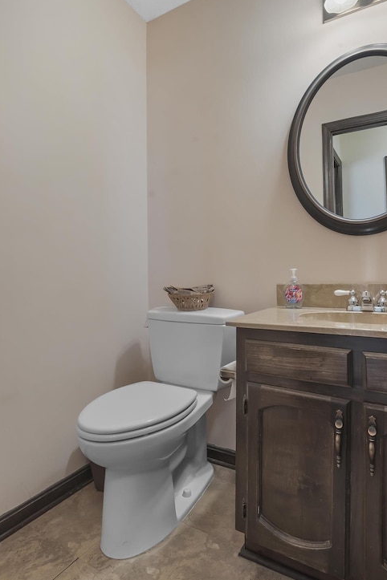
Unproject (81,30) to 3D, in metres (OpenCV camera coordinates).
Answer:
(-0.55, -1.30, 1.64)

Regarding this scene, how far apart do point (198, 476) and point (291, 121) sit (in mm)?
1762

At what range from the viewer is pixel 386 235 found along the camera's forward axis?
1.31m

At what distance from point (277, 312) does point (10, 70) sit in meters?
1.46

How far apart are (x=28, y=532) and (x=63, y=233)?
4.08 ft

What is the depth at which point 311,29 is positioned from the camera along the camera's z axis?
1.46 m

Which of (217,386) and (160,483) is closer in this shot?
(160,483)

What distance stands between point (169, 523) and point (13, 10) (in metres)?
2.14

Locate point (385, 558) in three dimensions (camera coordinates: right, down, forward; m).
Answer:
(0.53, 0.74, 0.87)

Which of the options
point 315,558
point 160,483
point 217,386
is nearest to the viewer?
point 315,558

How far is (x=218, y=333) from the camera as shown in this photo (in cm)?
145

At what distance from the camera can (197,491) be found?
1.50m

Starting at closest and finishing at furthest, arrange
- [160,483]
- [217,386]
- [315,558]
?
[315,558], [160,483], [217,386]

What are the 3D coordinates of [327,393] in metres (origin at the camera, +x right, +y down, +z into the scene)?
(0.40, 0.31, 0.95)

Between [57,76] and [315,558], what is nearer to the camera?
[315,558]

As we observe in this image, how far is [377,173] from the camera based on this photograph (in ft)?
4.33

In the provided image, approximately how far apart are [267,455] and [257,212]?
3.60 ft

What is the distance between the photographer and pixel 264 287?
63.3 inches

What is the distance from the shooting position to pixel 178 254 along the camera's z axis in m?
1.90

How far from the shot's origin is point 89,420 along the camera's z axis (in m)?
1.17

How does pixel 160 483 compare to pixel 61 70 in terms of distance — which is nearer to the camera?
pixel 160 483

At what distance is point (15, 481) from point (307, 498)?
1.14m

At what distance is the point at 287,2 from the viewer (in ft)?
5.00
